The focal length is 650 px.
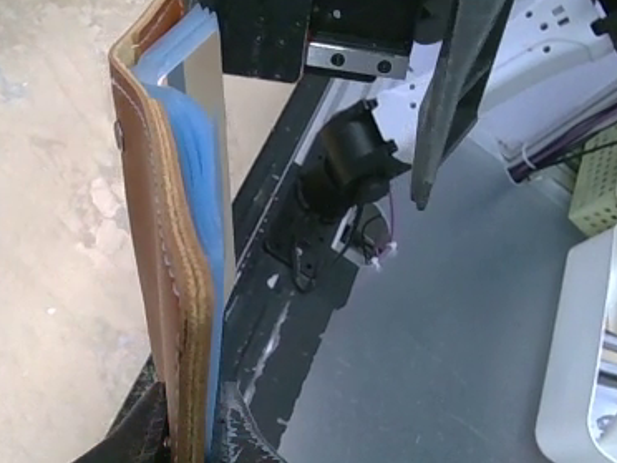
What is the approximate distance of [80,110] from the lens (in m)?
0.650

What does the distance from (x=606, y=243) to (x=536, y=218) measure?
9.9 centimetres

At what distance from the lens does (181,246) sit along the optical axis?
8.9 centimetres

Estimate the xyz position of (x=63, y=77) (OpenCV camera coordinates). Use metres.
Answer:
(-0.253, -0.160, 0.657)

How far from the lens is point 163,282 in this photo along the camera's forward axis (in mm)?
95

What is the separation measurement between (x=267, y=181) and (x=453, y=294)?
266 mm

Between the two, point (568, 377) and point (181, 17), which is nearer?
point (181, 17)

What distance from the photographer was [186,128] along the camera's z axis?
0.359ft

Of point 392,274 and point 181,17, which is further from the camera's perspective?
point 392,274

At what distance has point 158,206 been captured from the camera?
0.313 ft

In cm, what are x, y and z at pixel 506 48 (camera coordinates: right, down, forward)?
(16.1, -14.8, 56.5)

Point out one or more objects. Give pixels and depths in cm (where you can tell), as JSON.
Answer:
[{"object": "white bin", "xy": [606, 350], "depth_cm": 82.3}, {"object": "holder", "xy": [161, 268]}]

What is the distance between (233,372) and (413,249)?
0.298 m

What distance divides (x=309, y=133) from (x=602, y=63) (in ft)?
1.214

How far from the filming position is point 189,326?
84 mm

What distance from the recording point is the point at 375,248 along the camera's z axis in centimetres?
75.8

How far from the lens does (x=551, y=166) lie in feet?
3.315

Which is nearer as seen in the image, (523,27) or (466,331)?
(523,27)
